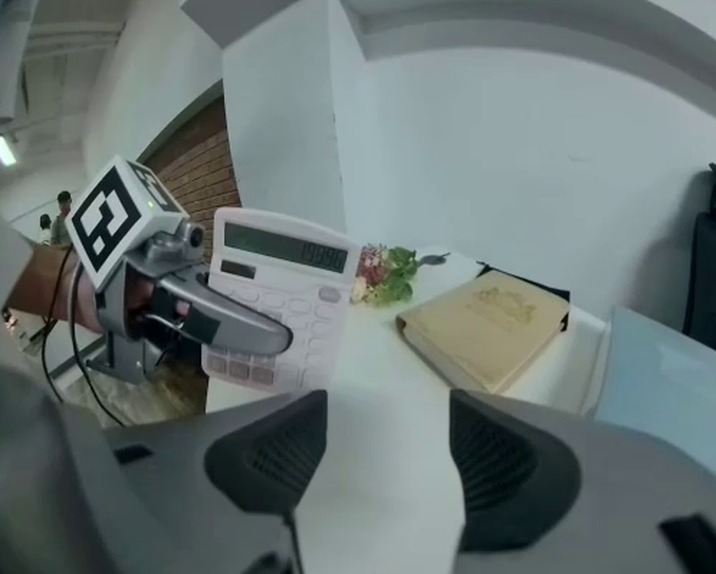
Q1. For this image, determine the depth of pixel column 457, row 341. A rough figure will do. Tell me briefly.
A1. The estimated depth of pixel column 457, row 341 from the camera is 0.23 meters.

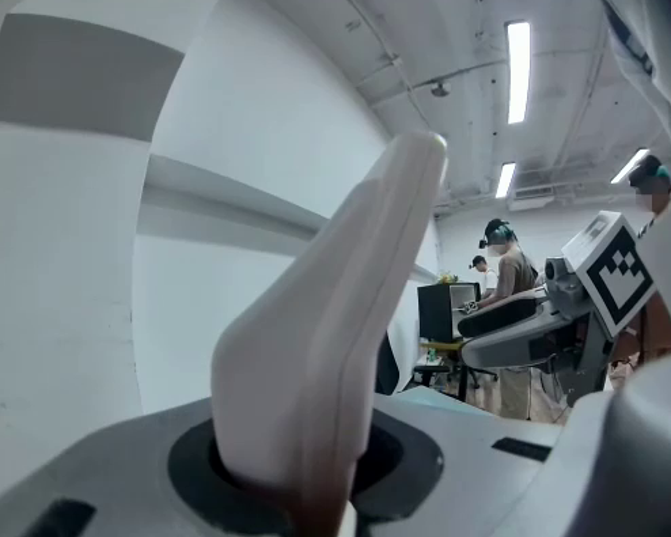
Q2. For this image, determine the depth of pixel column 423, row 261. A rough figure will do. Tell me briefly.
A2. The estimated depth of pixel column 423, row 261 from the camera is 2.84 meters.

